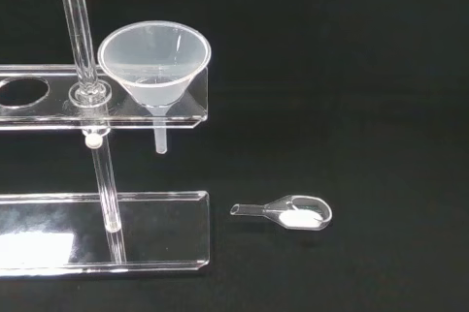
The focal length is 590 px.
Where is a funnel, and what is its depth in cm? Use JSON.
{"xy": [155, 65], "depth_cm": 51.2}
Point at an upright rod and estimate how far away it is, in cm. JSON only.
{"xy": [83, 40], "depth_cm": 46.1}
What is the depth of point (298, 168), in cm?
69.0
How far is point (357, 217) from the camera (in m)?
0.64
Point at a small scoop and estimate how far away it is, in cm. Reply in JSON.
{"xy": [289, 212], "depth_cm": 62.8}
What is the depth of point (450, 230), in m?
0.63
